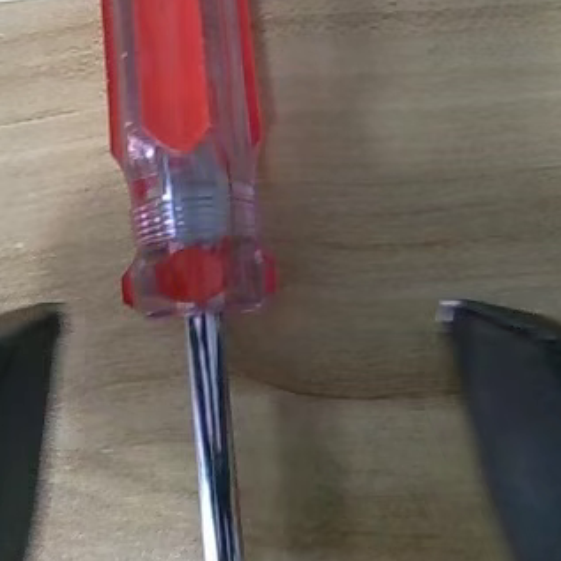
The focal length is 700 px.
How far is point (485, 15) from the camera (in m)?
0.112
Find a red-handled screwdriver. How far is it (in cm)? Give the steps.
Pixel: (184, 112)
Edge pixels: (134, 239), (256, 229)
Size in pixels = sqrt((256 - 134)^2 + (239 - 229)^2) = 122 px
Physical size: about 1.9 cm
Depth = focal length * physical size / size in pixels = 700 * 1.9 / 122 = 10.9 cm
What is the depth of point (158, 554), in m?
0.109
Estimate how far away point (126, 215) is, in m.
0.118
